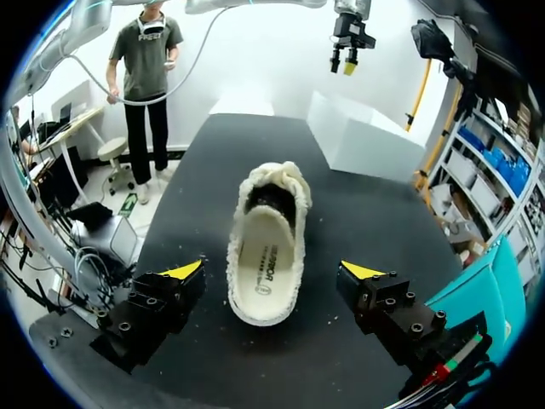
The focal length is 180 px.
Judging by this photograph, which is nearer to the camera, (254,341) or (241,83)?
(254,341)

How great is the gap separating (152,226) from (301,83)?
155.1 centimetres

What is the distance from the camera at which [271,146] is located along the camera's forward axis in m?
0.475

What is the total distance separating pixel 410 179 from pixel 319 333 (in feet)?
1.714

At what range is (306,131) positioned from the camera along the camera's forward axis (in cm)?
60.4

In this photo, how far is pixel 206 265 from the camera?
214 millimetres

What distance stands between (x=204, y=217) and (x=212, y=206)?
0.087 feet

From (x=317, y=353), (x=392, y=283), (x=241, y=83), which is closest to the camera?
(x=392, y=283)

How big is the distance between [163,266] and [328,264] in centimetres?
23.1

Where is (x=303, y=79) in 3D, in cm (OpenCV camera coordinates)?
(25.9, -104.3, 127.1)

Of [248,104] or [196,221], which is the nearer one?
[196,221]

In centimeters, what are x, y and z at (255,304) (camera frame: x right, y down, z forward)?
(-1.8, 10.3, 16.0)

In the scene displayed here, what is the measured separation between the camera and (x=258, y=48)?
1.065m

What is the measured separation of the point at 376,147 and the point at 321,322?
1.325ft

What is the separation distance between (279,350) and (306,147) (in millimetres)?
486

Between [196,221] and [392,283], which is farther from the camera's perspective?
[196,221]

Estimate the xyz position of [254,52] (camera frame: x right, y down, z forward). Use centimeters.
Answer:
(-15.5, -121.8, 109.1)

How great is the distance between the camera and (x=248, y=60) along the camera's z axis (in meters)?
1.143

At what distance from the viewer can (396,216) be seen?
1.118ft

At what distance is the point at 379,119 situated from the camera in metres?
0.609

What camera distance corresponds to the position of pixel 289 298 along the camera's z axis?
15.8 centimetres

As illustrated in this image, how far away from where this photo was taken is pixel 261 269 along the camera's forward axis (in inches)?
7.68

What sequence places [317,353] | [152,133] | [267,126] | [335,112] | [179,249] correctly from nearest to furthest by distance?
[317,353] < [179,249] < [335,112] < [267,126] < [152,133]
